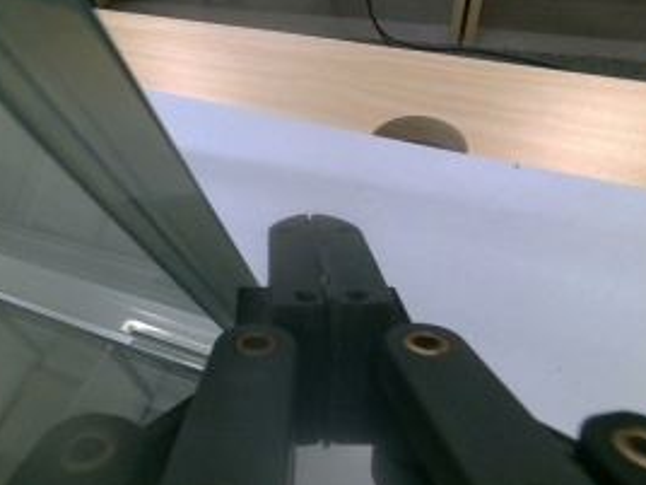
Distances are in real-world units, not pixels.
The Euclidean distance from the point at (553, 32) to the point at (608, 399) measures 1485 mm.
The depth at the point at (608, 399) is 179 mm.
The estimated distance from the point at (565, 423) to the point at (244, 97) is 233 mm.
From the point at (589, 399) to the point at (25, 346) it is 181 mm.
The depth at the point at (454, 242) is 217 mm.
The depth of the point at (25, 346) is 158 mm.
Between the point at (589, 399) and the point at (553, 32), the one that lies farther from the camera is the point at (553, 32).
